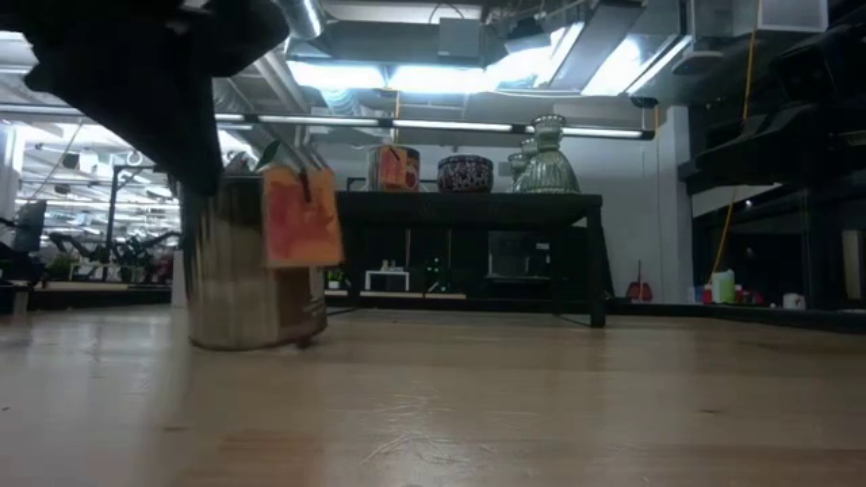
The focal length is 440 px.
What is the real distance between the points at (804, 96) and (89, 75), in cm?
48.7
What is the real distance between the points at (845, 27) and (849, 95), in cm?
4.8
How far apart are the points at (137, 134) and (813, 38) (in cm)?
45.8
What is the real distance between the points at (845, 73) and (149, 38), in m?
0.45
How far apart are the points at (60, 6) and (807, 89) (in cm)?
48.3
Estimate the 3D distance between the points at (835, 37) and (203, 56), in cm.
42.9
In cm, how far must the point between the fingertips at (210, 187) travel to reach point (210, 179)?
0.7
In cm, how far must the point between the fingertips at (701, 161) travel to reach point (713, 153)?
1.0
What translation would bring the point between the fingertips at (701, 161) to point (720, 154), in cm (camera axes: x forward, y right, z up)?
-0.7, 1.1, 0.4
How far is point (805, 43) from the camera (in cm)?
33.5
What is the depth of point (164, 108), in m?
0.19
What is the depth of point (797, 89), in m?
0.36
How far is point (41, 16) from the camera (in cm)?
16.8
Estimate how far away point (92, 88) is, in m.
0.20
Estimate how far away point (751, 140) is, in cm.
34.1
